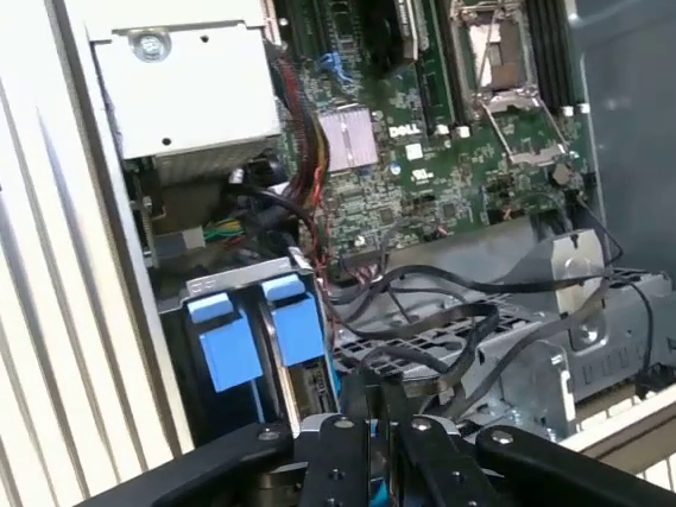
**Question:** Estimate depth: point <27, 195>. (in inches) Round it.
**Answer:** 12

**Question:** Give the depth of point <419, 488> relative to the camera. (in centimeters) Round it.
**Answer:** 9

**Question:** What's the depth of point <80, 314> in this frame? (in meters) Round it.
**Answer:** 0.32

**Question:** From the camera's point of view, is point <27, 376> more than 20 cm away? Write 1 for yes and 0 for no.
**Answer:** 1

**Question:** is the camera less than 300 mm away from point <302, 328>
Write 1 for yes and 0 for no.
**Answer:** 1

